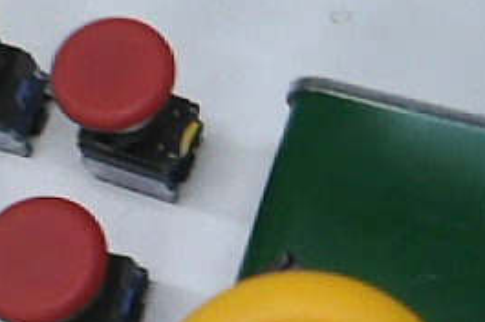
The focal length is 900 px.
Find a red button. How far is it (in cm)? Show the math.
Position in the image: (112, 75)
Edges: (52, 75), (174, 75)
Size in pixels = 174 − 52 = 122 px
True size ≈ 3.7 cm
Distance = focal length × true size ÷ size in pixels = 900 × 3.7 ÷ 122 = 27.3 cm
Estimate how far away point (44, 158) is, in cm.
34.1
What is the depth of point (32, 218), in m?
0.254
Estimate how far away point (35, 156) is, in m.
0.341
